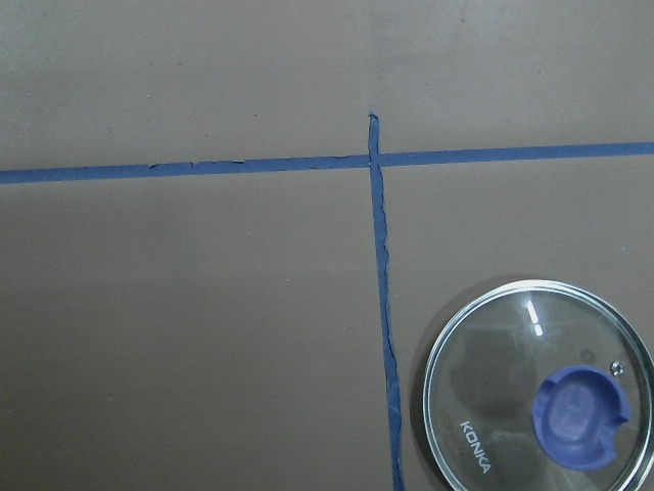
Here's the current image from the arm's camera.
Q: distance camera pixel (x=373, y=137)
Measure in centimetres. Just the number.
A: 36
Q: Is pixel (x=243, y=137) less than 90 cm out from the lens? Write 1 for yes and 0 for no.
A: 1
Q: Give me the depth of pixel (x=105, y=53). Measure in centimetres. Just the number.
A: 36
